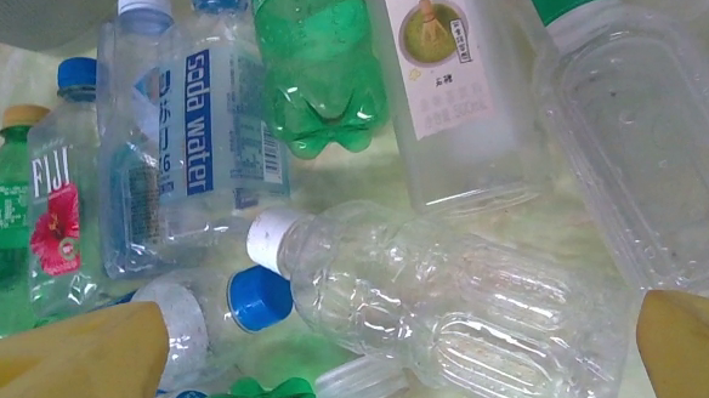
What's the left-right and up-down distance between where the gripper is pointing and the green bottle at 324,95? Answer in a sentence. The planar move that aligns the end effector with the green bottle at 324,95 is 3.2 cm to the left and 0.0 cm up.
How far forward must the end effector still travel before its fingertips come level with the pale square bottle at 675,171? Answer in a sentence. The approach-axis offset between the TCP and the pale square bottle at 675,171 is 6.4 cm.
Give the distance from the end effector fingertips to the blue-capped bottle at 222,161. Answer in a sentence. Right now, the blue-capped bottle at 222,161 is 16.0 cm from the gripper tips.
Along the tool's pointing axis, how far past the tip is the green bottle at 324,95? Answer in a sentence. Moving straight along its axis, the tool tip reaches the level of the green bottle at 324,95 after 13.0 cm.
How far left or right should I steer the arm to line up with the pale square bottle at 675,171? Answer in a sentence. Taken left-right from the claw, the pale square bottle at 675,171 is located 9.0 cm to the right.
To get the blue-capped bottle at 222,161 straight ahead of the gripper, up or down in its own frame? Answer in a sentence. For pointing at the blue-capped bottle at 222,161, the required vertical shift in the gripper frame is down.
